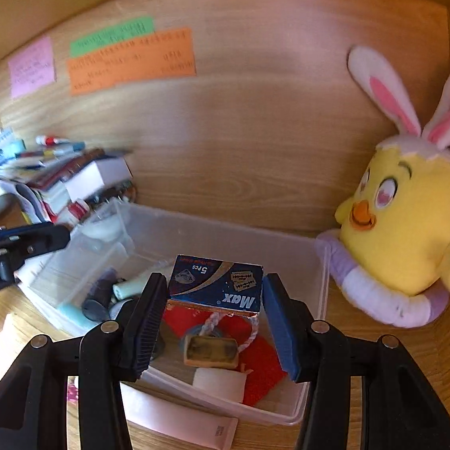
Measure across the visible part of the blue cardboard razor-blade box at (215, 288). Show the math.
Physical span: about 2.6 cm
Edge pixels: (212, 311), (219, 260)
Apparent span = sqrt((219 - 212)^2 + (311 - 260)^2) = 51 px
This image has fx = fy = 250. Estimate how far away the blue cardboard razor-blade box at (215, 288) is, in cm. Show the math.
Distance = focal length * physical span / apparent span = 250 * 2.6 / 51 = 12.7 cm
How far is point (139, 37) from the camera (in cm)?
23.7
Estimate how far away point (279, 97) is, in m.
0.249
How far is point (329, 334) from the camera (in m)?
0.069
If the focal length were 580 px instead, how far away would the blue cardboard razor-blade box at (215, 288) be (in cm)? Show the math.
Distance = focal length * physical span / apparent span = 580 * 2.6 / 51 = 29.6 cm
